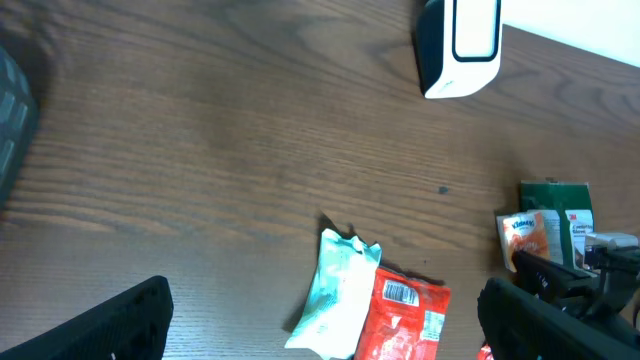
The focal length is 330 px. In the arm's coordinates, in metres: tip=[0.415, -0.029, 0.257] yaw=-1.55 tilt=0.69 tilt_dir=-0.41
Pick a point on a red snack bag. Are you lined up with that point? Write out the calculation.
Red snack bag: at (410, 301)
Spot straight below the gripper: (238, 249)
Offset right in the image ~ 0.189 m
Offset up in the image ~ -0.058 m
Image right, in the arm's axes = (cos(yaw), sin(yaw)) = (cos(-1.55), sin(-1.55)) = (0.021, -1.000)
Image up, in the arm's axes = (-sin(yaw), cos(yaw)) = (1.000, 0.021)
Move = offset right * image right + offset up * image up = 0.189 * (0.021, -1.000) + (-0.058) * (1.000, 0.021) = (-0.054, -0.190) m
Goal = tip + move = (0.415, -0.029) + (-0.054, -0.190) = (0.361, -0.219) m
Length of the move = sqrt((-0.054)**2 + (-0.190)**2) = 0.198 m
Lined up (within 0.02 m)? 0.198 >= 0.02, so no
